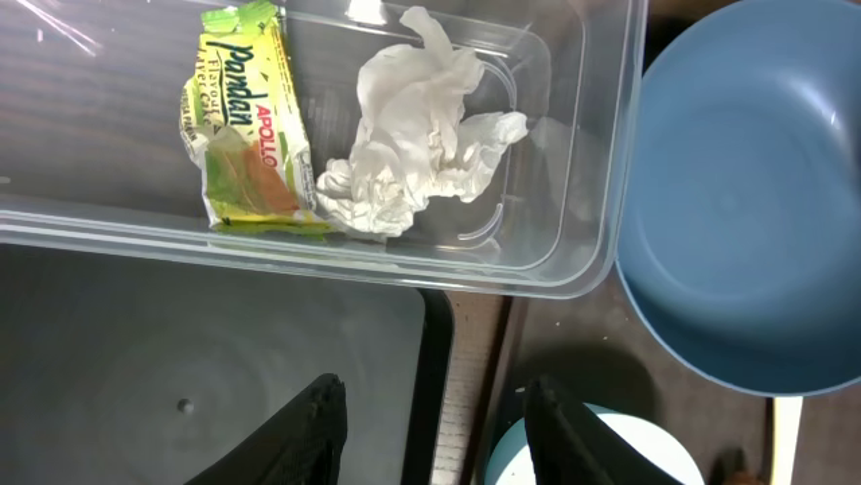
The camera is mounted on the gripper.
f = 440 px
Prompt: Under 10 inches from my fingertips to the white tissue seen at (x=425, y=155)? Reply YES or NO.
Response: YES

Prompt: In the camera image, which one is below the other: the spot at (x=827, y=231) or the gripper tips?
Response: the gripper tips

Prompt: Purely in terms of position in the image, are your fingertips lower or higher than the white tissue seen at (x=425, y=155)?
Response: lower

